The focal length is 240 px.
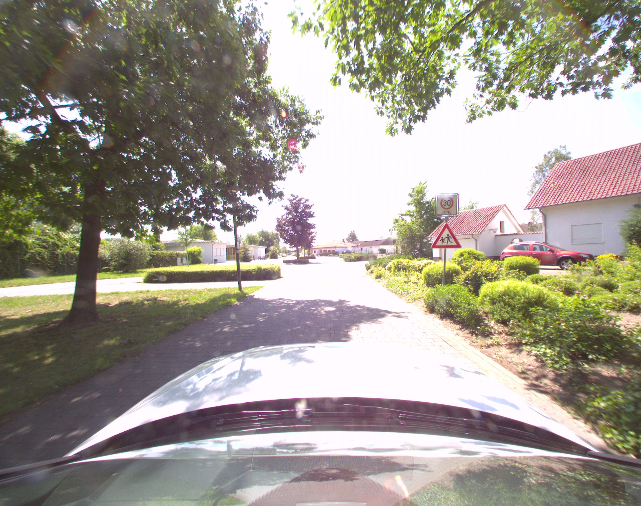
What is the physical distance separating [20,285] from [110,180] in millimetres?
15163

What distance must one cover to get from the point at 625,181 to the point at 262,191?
888 inches

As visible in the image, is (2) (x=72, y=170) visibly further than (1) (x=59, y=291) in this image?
No

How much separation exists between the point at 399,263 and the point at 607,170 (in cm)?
1845

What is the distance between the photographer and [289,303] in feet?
23.7

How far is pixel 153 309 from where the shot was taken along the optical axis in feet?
22.2

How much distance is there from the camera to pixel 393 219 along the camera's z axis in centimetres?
2891

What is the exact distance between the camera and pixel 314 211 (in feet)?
122

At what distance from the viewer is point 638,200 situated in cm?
1447

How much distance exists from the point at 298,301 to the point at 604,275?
8.67 meters

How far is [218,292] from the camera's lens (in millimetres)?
9518

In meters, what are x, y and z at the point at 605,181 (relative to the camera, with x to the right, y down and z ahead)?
(19.12, -4.73, 16.34)

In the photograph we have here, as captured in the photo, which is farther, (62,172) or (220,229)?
(220,229)

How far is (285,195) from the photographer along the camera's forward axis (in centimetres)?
769

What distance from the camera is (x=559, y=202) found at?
55.5 feet

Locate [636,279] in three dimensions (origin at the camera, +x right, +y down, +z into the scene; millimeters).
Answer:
(7478, 669, 5752)

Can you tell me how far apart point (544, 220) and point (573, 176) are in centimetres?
445

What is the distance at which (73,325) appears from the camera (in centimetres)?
497

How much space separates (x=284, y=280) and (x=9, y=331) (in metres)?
9.90

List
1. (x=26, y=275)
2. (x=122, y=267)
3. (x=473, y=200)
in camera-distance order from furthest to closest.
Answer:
(x=473, y=200) > (x=122, y=267) > (x=26, y=275)

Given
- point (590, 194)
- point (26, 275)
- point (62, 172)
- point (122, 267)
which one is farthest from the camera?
point (122, 267)

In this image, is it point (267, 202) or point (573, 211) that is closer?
point (267, 202)

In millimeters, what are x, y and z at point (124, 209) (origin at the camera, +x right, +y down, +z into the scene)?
(-5240, -1096, 6267)
